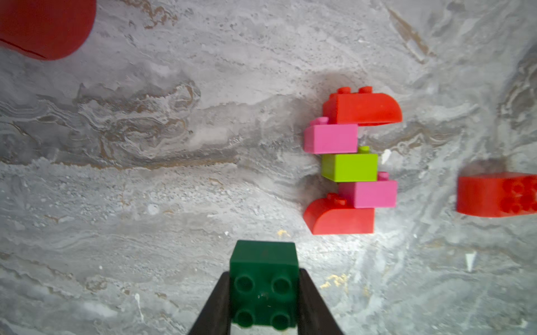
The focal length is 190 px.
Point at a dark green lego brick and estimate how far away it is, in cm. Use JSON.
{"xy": [263, 263], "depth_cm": 8.3}
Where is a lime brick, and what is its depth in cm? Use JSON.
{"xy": [344, 168], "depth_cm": 13.9}
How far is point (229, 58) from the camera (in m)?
0.156
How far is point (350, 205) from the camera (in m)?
0.147
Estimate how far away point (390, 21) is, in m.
0.154
